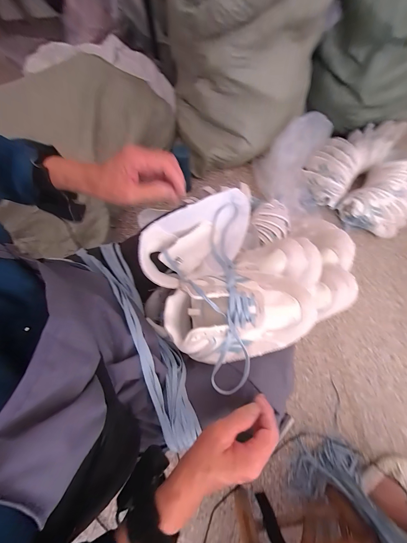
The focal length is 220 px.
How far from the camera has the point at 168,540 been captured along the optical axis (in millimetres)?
223

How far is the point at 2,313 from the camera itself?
201mm

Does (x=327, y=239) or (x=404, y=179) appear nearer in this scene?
(x=327, y=239)

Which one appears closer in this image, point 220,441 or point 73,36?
point 220,441

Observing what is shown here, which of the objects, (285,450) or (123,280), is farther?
(285,450)

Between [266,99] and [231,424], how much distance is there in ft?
3.221

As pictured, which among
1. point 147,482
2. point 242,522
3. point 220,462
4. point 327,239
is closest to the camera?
point 220,462

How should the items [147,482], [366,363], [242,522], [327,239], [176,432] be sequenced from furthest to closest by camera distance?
[366,363], [242,522], [327,239], [176,432], [147,482]

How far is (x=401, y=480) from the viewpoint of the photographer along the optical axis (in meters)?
0.638

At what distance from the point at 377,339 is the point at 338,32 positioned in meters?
1.103

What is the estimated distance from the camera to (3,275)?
21.0 cm

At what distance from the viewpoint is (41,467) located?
174mm

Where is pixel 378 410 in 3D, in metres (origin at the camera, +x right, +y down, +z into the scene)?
(0.594, 0.471, 0.740)

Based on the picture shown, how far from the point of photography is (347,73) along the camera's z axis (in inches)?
30.86

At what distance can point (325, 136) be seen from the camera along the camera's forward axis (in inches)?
35.40

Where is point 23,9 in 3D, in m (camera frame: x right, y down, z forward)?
(-1.229, -1.785, 1.485)

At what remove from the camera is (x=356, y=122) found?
934mm

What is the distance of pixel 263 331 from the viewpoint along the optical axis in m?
0.337

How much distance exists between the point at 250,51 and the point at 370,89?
1.582 ft

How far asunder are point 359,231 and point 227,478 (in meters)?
1.009

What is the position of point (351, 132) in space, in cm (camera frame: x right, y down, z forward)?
(65.3, -61.2, 96.0)

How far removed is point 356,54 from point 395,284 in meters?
0.834

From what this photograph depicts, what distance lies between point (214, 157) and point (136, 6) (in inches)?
46.30
